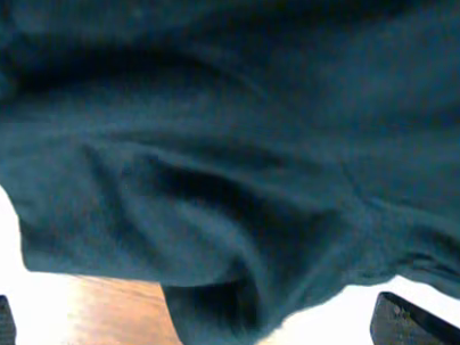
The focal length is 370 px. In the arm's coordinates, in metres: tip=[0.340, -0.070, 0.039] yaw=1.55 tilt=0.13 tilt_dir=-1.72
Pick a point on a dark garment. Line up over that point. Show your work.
Dark garment: at (261, 141)
Going straight down, the gripper lands at: (208, 227)
Offset right in the picture: about 0.016 m
Offset up in the picture: about 0.031 m
Picture right, in the arm's axes = (cos(yaw), sin(yaw)) = (cos(1.55), sin(1.55)) = (0.021, 1.000)
Picture up, in the arm's axes = (-sin(yaw), cos(yaw)) = (-1.000, 0.021)
Move = offset right * picture right + offset up * picture up = 0.016 * (0.021, 1.000) + 0.031 * (-1.000, 0.021) = (-0.031, 0.017) m
New position = tip + move = (0.340, -0.070) + (-0.031, 0.017) = (0.309, -0.053) m
Distance to move = sqrt((-0.031)^2 + 0.017^2) = 0.035 m
Lined up before moving (within 0.02 m)? 0.035 >= 0.02, so no
